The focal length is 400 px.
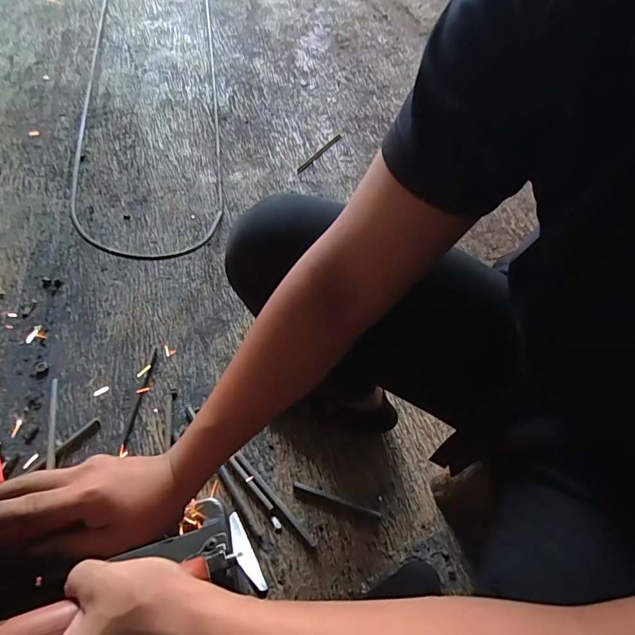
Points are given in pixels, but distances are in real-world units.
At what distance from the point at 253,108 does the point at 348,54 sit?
1.814ft

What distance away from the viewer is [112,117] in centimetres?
119.7

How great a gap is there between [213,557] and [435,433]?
17.29 inches

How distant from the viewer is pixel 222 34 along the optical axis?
60.60 inches

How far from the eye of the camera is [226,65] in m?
1.397

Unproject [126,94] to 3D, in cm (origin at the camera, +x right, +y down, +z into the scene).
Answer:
(-61.4, -71.5, 127.0)

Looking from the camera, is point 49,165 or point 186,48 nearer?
point 49,165

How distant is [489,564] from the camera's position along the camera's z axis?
0.349 m

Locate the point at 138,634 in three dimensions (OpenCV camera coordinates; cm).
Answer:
(-10.5, 18.6, 23.3)

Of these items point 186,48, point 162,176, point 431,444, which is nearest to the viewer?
point 431,444

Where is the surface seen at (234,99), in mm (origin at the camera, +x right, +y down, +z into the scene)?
(-271, -711, 1293)

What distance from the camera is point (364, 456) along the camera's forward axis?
27.91 inches

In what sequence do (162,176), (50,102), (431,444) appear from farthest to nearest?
(50,102), (162,176), (431,444)

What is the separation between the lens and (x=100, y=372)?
76.0cm

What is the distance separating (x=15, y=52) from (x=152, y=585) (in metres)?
1.862

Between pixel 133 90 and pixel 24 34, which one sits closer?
pixel 133 90

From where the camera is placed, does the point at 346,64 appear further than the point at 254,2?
No

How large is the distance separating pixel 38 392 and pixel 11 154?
763 mm

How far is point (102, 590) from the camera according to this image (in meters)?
0.242

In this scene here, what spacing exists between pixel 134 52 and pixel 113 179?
731mm

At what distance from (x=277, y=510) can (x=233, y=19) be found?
1.876 m

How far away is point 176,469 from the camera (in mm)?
338

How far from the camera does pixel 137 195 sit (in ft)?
3.359
